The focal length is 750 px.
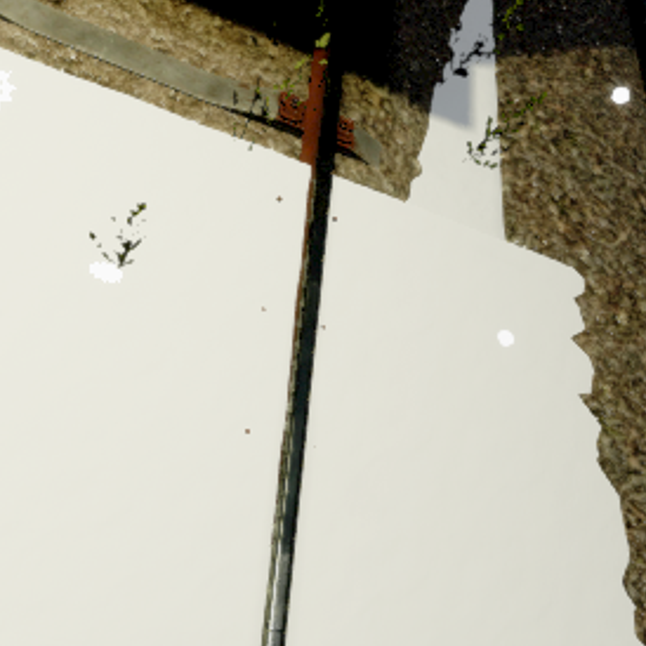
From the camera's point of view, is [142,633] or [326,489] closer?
[142,633]

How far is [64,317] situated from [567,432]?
8.20 feet

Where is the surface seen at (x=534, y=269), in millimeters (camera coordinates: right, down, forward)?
(1187, -276, 4363)

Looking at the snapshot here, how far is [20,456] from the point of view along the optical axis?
2670mm

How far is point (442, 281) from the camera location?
158 inches

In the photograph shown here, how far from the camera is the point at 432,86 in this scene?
505cm

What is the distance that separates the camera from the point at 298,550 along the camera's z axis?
2.93m

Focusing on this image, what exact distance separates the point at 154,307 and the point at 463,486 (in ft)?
5.25

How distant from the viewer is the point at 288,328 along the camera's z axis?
11.3 ft

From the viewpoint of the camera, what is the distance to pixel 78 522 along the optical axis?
8.63 feet

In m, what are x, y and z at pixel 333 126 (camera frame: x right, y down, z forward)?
(0.05, -0.99, 4.03)

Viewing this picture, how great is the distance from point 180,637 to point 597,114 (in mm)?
4438

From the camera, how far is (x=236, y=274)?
3.47m

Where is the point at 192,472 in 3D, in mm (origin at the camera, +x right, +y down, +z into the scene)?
(-520, 601, 2916)

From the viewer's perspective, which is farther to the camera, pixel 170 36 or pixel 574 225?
pixel 574 225

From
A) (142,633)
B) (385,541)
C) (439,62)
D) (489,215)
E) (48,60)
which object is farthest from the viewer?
(439,62)

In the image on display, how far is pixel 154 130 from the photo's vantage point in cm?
369

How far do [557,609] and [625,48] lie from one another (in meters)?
4.42

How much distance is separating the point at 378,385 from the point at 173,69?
79.2 inches

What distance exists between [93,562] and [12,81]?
2.21 m

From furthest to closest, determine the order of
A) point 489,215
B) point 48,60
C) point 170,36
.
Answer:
point 489,215, point 170,36, point 48,60

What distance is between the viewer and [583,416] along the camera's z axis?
395 cm

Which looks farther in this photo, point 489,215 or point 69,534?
point 489,215
